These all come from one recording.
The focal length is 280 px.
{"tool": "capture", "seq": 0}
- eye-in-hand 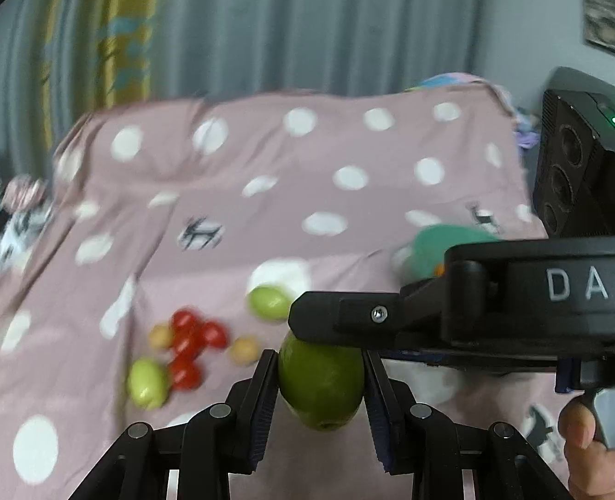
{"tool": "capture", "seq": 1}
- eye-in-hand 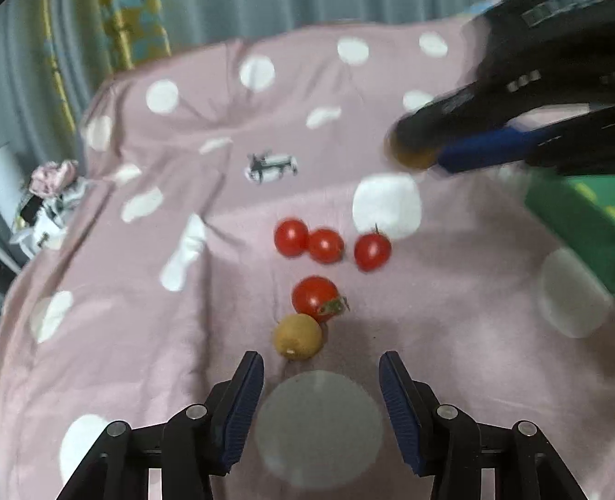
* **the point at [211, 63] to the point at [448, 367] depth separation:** 295 mm
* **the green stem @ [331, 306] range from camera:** 168 mm
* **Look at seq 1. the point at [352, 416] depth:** 129 mm
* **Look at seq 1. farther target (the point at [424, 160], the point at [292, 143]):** The point at [292, 143]
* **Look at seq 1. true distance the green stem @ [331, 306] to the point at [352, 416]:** 66 mm
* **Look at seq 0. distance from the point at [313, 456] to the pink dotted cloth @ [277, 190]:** 456 mm
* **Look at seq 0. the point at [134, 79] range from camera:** 706 mm
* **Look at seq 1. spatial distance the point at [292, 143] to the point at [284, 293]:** 285 mm
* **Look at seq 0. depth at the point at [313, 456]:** 166 mm
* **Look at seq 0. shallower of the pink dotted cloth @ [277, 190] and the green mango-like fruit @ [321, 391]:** The green mango-like fruit
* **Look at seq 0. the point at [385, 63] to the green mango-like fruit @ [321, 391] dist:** 1227 mm
